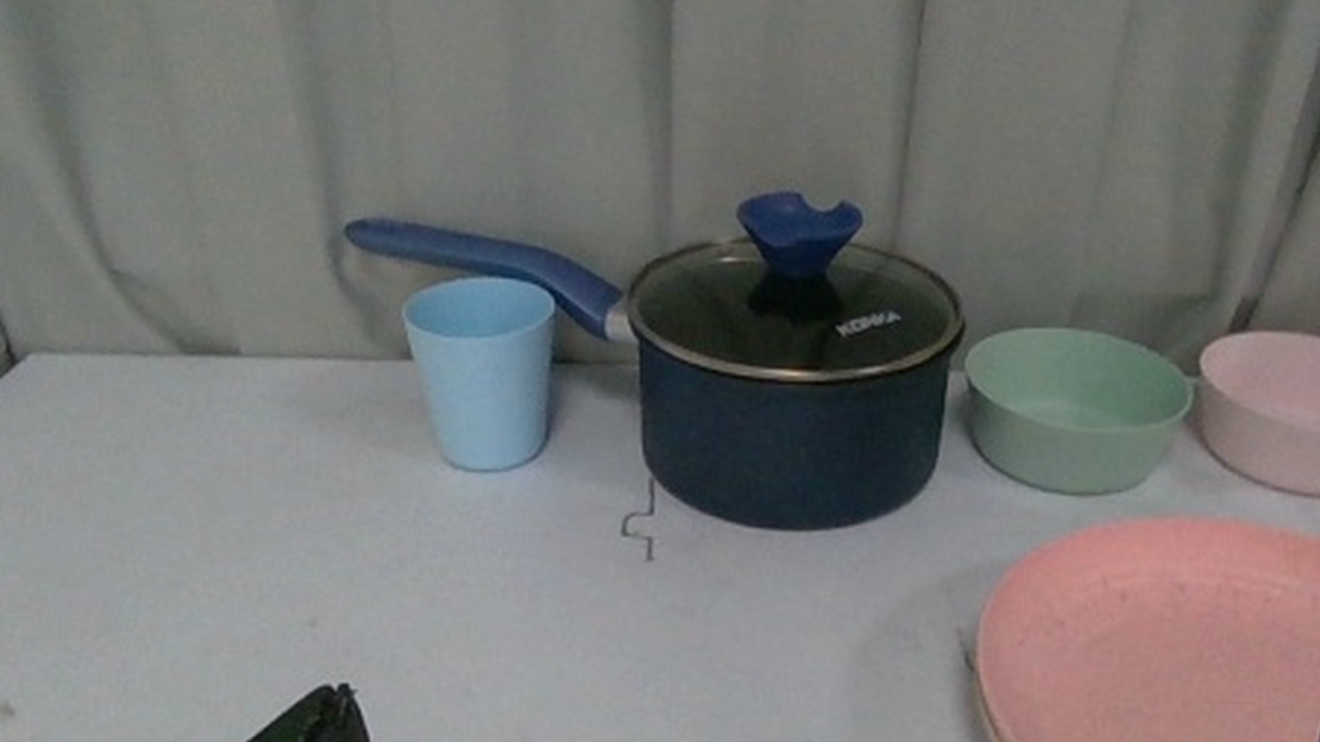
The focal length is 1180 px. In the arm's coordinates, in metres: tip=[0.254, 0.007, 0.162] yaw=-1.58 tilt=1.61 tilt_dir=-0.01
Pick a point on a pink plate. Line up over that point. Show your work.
Pink plate: at (1166, 661)
Spot straight below the gripper: below the image
Error right in the image ≈ 0.188 m
Error up in the image ≈ 0.308 m
Image right, in the arm's axes = (cos(yaw), sin(yaw)) = (cos(-1.58), sin(-1.58)) = (-0.009, -1.000)
Image up, in the arm's axes = (-sin(yaw), cos(yaw)) = (1.000, -0.009)
Move = error right * image right + error up * image up = 0.188 * (-0.009, -1.000) + 0.308 * (1.000, -0.009) = (0.306, -0.191) m
Target = tip + move = (0.254, 0.007) + (0.306, -0.191) = (0.560, -0.184) m
Length of the move = sqrt(0.306^2 + (-0.191)^2) = 0.361 m
Already lined up (within 0.02 m)? 0.361 >= 0.02, so no
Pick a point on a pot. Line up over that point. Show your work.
Pot: at (814, 420)
Spot straight below the gripper: below the image
Error right in the image ≈ 0.043 m
Error up in the image ≈ 0.400 m
Image right, in the arm's axes = (cos(yaw), sin(yaw)) = (cos(-1.58), sin(-1.58)) = (-0.009, -1.000)
Image up, in the arm's axes = (-sin(yaw), cos(yaw)) = (1.000, -0.009)
Move = error right * image right + error up * image up = 0.043 * (-0.009, -1.000) + 0.400 * (1.000, -0.009) = (0.400, -0.047) m
Target = tip + move = (0.254, 0.007) + (0.400, -0.047) = (0.654, -0.040) m
Length of the move = sqrt(0.400^2 + (-0.047)^2) = 0.403 m
Already lined up (within 0.02 m)? 0.403 >= 0.02, so no
